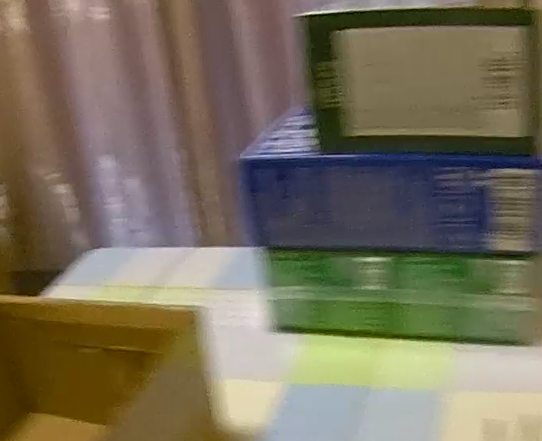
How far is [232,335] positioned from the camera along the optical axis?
646mm

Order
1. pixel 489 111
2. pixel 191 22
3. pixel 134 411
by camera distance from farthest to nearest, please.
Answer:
pixel 191 22 → pixel 489 111 → pixel 134 411

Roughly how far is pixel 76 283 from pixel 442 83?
1.784ft

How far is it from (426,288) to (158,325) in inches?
10.04

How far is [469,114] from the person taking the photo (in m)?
0.499

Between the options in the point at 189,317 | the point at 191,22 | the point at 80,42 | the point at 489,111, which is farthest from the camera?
the point at 80,42

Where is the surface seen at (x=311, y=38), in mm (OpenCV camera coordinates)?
(34, -154, 510)

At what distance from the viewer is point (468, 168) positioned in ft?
1.682

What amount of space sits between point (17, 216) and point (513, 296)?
1.729 meters

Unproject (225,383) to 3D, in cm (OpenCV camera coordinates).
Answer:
(-4.2, 15.1, 56.9)

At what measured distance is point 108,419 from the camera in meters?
0.514

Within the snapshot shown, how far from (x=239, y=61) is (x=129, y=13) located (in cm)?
33.0

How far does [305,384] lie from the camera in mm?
552

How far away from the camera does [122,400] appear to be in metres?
0.499

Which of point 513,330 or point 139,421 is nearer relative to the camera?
point 139,421

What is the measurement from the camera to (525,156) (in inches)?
19.64

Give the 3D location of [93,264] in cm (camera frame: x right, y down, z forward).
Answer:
(-24.9, 5.8, 85.7)

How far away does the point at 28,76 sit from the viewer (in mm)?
1713

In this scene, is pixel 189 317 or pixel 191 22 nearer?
pixel 189 317

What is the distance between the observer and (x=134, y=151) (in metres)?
1.747

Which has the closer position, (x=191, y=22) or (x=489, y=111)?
(x=489, y=111)

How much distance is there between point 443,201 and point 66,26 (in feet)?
4.638

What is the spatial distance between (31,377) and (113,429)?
0.249m
